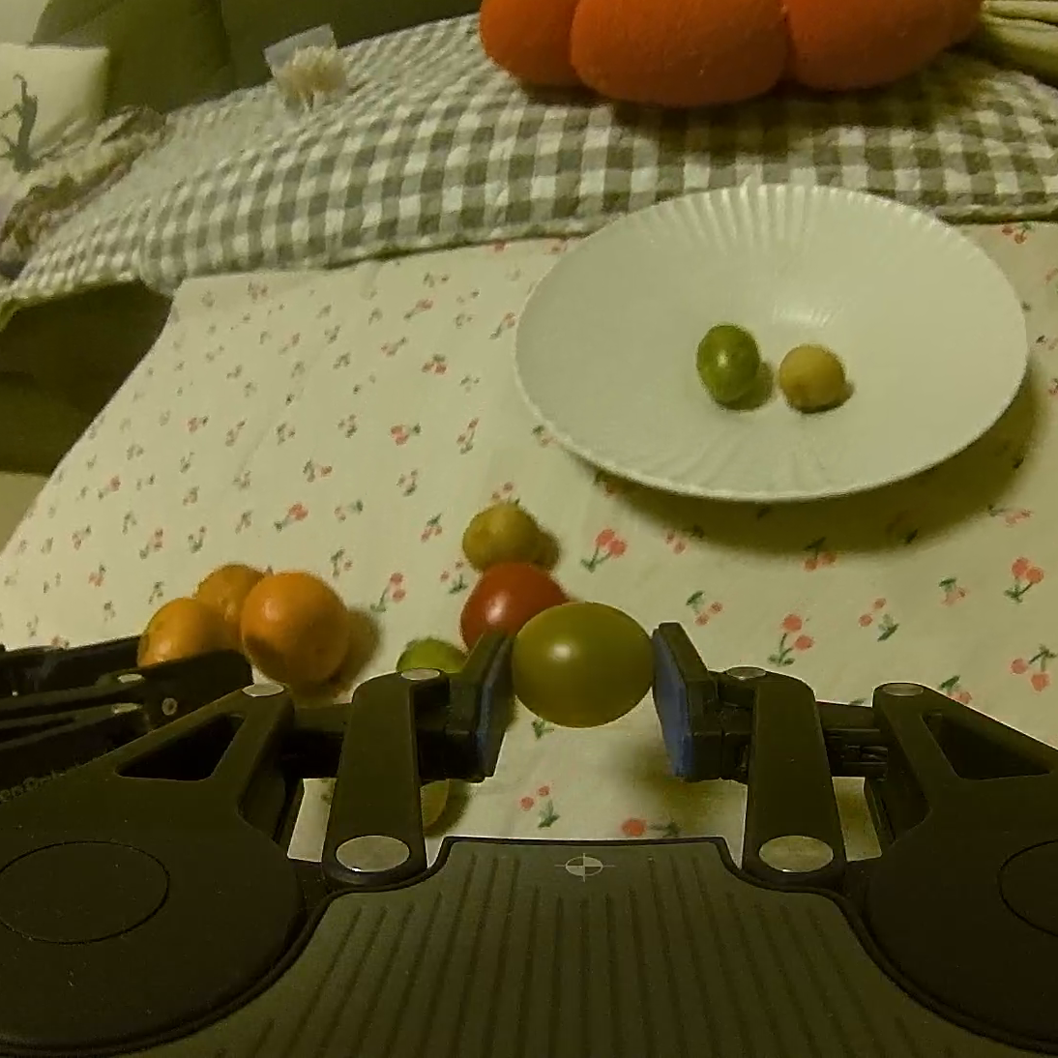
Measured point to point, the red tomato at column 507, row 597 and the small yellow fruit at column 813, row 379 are 14.5 cm apart.
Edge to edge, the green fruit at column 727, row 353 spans 2.6 cm.
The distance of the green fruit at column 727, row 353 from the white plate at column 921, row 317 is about 9.1 cm.
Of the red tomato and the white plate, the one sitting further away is the white plate.
